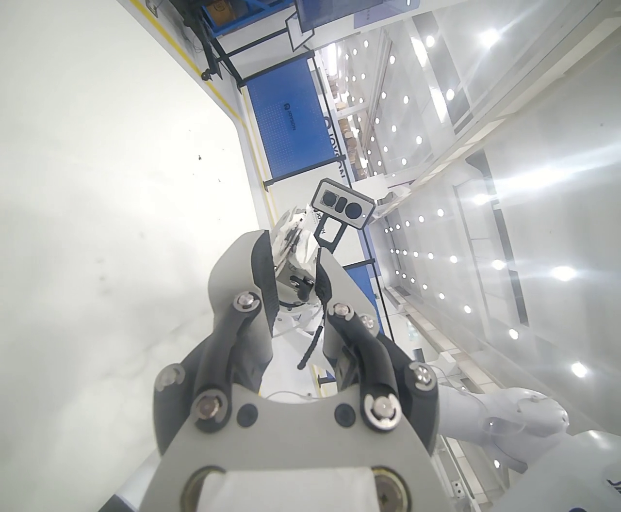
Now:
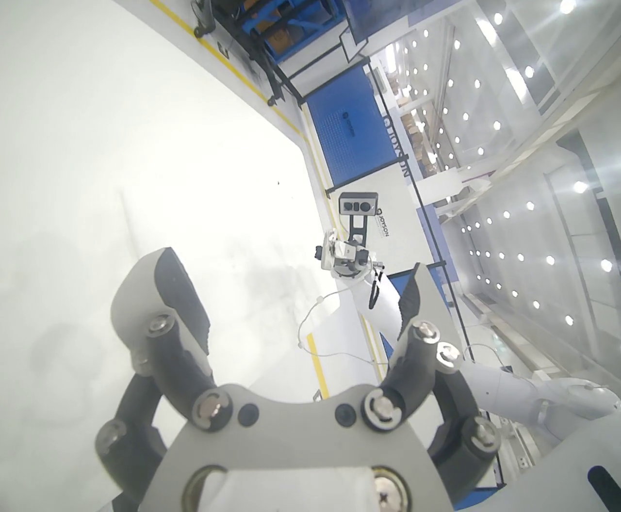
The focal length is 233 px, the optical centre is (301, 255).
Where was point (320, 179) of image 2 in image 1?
[258, 170]
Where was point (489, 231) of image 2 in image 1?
[406, 232]
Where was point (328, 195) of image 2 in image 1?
[266, 187]
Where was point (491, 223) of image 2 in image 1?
[409, 226]
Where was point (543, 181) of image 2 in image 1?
[451, 192]
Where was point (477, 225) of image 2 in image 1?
[397, 226]
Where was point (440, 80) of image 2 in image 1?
[375, 91]
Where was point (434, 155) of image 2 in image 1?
[366, 160]
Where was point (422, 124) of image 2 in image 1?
[356, 130]
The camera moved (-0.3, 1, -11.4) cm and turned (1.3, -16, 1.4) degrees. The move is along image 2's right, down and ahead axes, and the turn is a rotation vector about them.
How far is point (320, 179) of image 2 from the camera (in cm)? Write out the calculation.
Match in image 1: (258, 170)
Lens distortion: small
Corrected for the turn = (258, 170) rotated by (-1.3, 16, -1.4) degrees = (322, 177)
Shift in x = 322 − 320 = 2 px, too small to triangulate
Depth ≈ 324.3 cm
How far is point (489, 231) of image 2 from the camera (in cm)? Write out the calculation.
Match in image 1: (406, 232)
Lens distortion: too large to triangulate
Depth ≈ 564.0 cm
